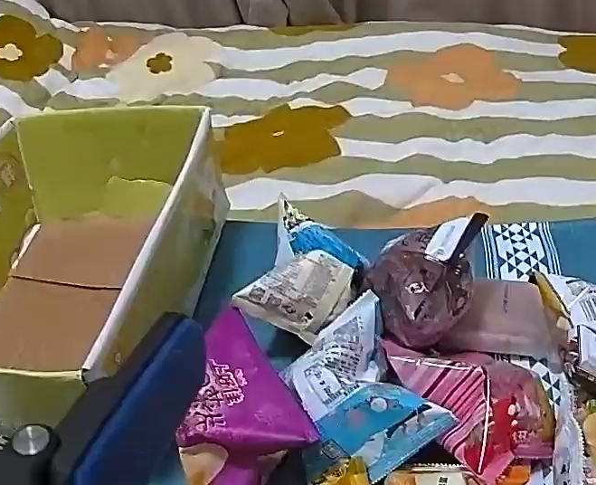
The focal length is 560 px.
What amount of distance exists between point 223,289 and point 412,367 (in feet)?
0.74

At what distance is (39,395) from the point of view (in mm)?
319

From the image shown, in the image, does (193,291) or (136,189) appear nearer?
(193,291)

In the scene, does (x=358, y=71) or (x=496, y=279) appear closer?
(x=496, y=279)

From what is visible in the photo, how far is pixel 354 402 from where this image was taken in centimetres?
33.3

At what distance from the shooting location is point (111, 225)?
1.904 feet

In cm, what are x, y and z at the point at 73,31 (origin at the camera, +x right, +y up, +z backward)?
(-65.0, 54.1, -137.4)

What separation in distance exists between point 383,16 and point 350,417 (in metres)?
1.31

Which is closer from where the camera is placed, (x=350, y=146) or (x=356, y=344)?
(x=356, y=344)

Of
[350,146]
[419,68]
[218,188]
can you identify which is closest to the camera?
[218,188]

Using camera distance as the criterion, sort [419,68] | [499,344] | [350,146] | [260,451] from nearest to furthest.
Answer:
1. [260,451]
2. [499,344]
3. [350,146]
4. [419,68]

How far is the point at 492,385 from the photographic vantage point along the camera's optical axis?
12.42 inches

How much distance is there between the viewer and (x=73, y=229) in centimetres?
58.5

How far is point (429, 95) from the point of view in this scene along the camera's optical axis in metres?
1.06

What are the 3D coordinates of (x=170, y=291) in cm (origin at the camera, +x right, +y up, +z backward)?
(-9.9, -3.9, -41.9)

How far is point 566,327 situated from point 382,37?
1.04 metres

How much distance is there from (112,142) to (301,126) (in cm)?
51.6

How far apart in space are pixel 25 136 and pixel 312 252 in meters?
0.36

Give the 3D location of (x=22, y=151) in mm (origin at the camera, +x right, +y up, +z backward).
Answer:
(-314, 87, -563)

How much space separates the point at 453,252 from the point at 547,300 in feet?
0.27

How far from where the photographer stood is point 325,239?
431 mm

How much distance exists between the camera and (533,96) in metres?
1.01

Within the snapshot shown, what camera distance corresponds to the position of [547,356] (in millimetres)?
396
